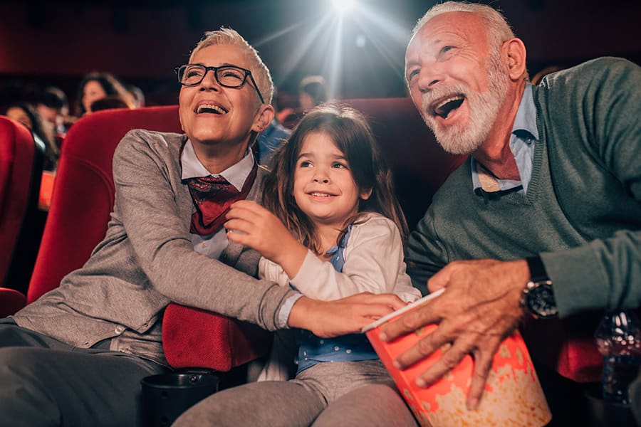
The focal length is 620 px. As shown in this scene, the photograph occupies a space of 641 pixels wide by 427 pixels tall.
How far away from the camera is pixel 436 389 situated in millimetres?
959

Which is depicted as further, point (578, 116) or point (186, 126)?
point (186, 126)

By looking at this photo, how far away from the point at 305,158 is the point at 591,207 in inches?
23.8

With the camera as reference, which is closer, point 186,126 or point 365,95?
point 186,126

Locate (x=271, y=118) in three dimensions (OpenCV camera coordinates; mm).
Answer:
(-125, -244, 1596)

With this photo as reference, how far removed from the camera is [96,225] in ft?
5.54

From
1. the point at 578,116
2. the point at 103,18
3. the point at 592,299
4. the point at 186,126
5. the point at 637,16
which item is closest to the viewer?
the point at 592,299

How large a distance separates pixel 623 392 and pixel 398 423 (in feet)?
1.19

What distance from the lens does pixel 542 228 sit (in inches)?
49.8

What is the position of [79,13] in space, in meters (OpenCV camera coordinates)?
(-3.86, -3.20, 9.97)

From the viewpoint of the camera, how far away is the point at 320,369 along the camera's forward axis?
1217mm

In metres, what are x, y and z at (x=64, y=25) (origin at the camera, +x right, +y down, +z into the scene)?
(-4.14, -3.05, 10.07)

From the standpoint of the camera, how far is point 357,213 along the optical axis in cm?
143

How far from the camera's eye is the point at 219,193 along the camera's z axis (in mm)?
1425

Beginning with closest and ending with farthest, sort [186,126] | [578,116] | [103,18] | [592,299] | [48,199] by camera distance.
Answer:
[592,299], [578,116], [186,126], [48,199], [103,18]

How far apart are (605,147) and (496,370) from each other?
20.2 inches

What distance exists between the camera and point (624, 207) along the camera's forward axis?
47.1 inches

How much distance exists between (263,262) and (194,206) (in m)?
0.21

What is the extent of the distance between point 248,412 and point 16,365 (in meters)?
0.42

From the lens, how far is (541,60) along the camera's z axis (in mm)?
8922

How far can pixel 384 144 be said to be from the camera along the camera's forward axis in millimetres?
1685

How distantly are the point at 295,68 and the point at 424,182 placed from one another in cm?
913

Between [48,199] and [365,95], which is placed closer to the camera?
[48,199]
